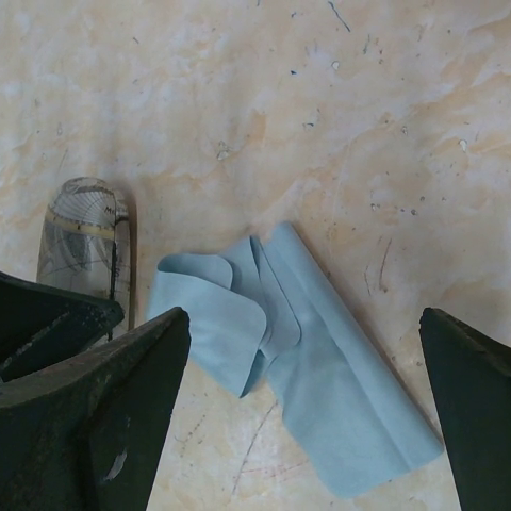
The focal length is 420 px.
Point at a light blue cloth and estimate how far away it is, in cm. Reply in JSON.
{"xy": [267, 314], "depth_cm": 22.4}
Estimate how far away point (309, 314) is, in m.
0.221
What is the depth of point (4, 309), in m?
0.190
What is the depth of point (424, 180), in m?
0.206
